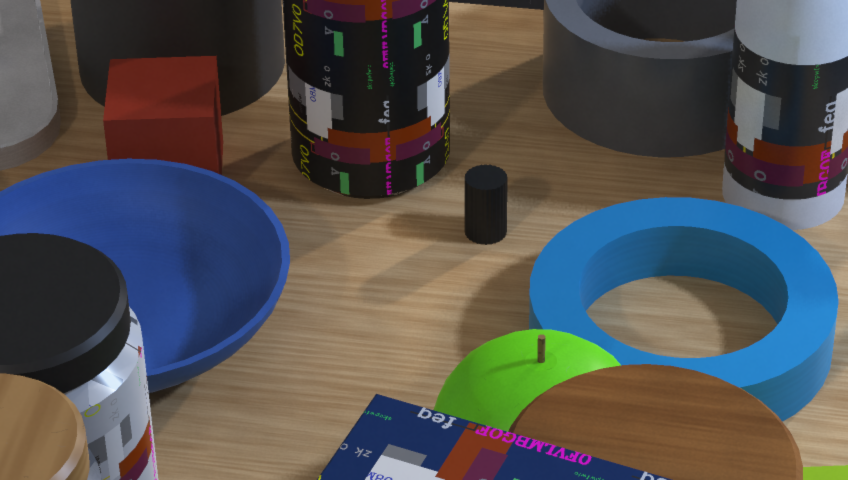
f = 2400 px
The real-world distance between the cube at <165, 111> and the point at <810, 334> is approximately 27 cm.
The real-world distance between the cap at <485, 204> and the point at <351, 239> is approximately 6 cm.
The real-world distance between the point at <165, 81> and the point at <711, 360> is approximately 25 cm.
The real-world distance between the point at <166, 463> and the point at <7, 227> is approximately 13 cm.
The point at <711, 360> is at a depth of 84 cm.
